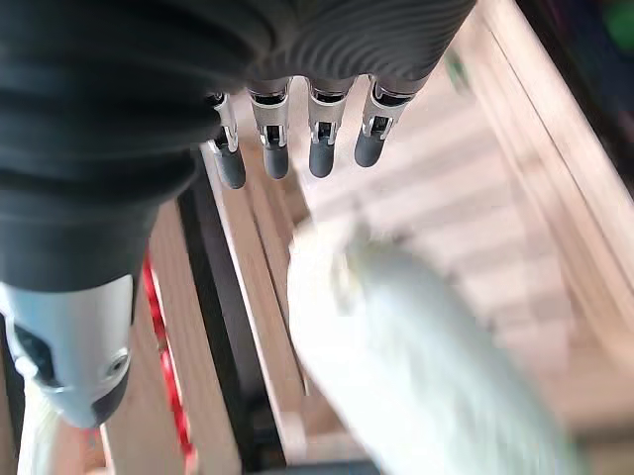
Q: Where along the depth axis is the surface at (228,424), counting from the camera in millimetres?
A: 381 millimetres
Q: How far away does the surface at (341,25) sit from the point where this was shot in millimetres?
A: 69 millimetres
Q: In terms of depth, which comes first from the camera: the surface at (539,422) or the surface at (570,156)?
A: the surface at (539,422)
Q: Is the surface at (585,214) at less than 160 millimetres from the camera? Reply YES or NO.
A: NO
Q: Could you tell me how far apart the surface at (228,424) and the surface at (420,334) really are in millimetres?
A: 337 millimetres
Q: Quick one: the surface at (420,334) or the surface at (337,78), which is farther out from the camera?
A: the surface at (420,334)
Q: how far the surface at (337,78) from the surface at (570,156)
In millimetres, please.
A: 333 millimetres
